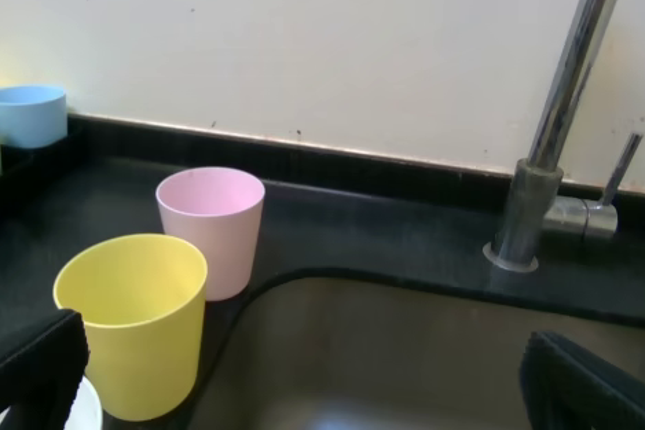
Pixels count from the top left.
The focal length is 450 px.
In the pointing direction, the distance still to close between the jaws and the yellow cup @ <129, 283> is 0.14 m.
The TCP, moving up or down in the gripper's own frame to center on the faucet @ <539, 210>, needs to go 0.12 m down.
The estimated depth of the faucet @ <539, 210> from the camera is 0.39 m.
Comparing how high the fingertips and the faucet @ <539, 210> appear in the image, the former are lower.
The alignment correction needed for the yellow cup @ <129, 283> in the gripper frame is 0.11 m left and 0.11 m down.
